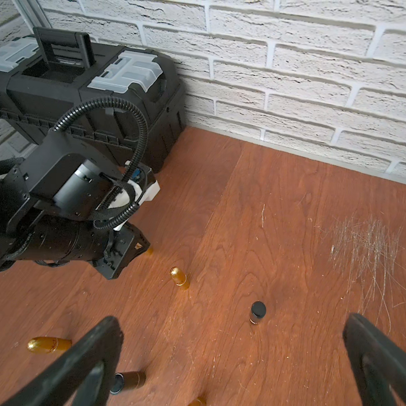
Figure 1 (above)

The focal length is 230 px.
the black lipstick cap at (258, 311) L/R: right
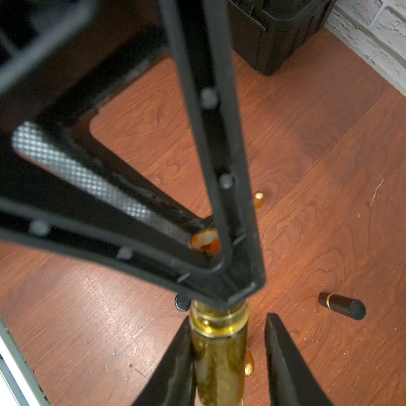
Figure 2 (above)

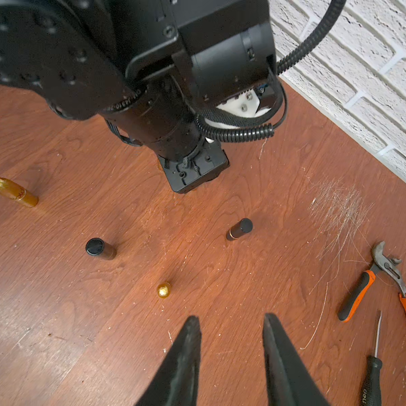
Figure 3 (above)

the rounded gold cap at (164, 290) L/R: left
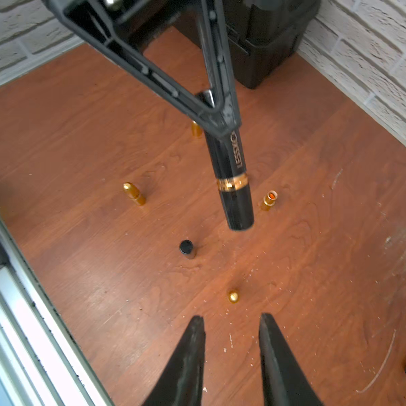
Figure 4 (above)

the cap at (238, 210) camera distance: 14.9 cm
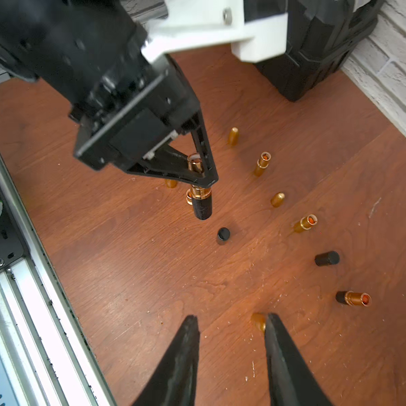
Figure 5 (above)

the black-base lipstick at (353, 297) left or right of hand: right
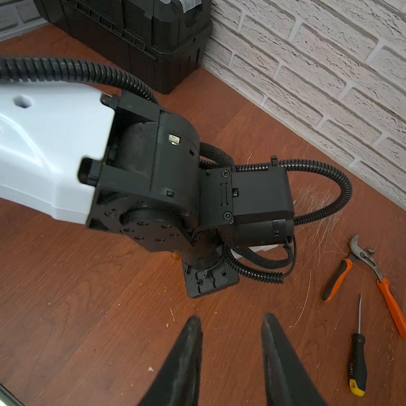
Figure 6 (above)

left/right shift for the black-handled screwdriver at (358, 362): 21.1 cm to the right
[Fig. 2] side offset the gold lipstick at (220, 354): 0.5 cm to the left
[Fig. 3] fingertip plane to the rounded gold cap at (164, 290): 14.0 cm
